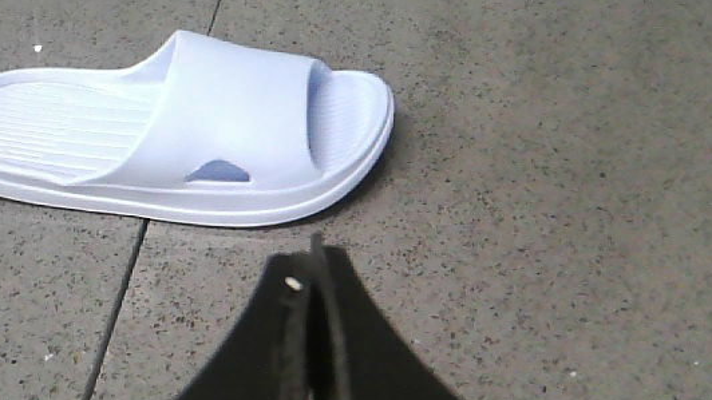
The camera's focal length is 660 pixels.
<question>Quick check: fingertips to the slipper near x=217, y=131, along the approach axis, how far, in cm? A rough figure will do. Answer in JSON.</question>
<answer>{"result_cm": 20}</answer>
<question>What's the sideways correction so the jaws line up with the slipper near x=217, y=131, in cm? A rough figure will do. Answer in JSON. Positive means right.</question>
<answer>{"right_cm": -4}</answer>
